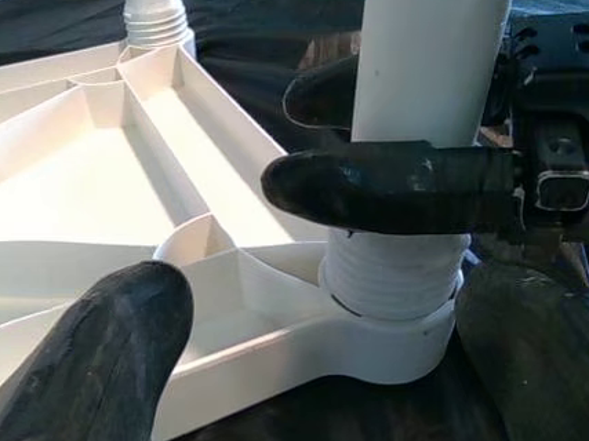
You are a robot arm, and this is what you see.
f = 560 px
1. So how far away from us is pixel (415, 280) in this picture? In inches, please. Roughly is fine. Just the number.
7
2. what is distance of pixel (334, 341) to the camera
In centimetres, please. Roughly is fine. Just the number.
20
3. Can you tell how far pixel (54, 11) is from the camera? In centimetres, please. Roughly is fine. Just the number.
53
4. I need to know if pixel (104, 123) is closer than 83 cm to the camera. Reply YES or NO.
YES.
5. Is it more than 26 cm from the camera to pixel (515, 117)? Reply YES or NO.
NO.
